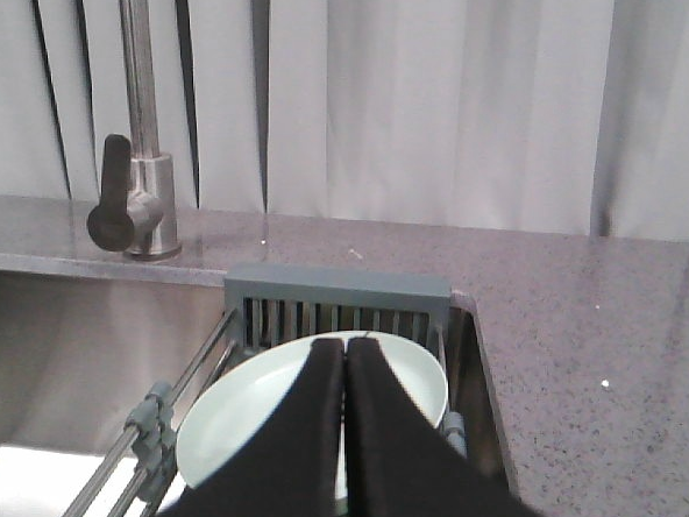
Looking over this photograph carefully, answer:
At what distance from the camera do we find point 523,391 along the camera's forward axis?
0.374m

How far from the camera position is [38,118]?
0.666 meters

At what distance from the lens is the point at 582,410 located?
0.357 m

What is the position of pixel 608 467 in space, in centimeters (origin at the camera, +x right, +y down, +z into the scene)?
(14.0, 11.1, 31.3)

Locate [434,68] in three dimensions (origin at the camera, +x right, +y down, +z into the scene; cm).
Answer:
(9.8, -20.7, 61.8)

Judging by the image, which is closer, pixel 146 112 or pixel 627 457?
pixel 627 457

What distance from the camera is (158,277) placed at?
50.8 cm

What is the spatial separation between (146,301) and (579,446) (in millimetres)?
367

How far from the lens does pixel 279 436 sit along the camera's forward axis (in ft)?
0.262

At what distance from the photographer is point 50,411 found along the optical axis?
569 mm

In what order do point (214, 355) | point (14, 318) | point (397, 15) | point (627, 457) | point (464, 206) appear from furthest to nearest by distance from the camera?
point (464, 206)
point (397, 15)
point (14, 318)
point (214, 355)
point (627, 457)

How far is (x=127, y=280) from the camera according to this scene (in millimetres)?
511

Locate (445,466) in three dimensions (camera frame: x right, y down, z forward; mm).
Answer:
(13, 26, 73)

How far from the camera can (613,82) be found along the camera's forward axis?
0.631 m

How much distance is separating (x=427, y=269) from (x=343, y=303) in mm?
121

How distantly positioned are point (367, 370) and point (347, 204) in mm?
598

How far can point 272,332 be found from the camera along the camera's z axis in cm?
49.2

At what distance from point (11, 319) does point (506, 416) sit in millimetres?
451

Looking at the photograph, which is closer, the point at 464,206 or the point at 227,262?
the point at 227,262

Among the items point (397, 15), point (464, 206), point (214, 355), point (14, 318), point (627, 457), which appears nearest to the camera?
point (627, 457)

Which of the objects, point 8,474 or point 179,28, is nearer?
point 8,474

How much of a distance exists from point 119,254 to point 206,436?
0.226m

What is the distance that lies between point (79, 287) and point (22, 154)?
27.6 cm
